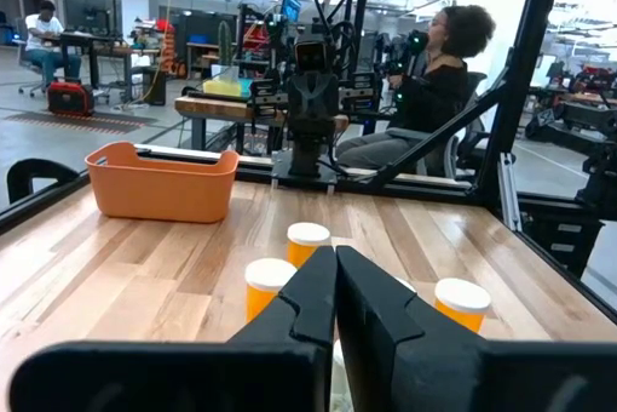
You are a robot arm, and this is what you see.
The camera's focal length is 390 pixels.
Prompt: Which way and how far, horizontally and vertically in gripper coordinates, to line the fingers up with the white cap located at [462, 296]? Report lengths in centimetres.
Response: 12.2 cm to the right, then 13.6 cm down.

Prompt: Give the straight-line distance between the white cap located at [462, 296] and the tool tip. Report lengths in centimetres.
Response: 26.1 cm.

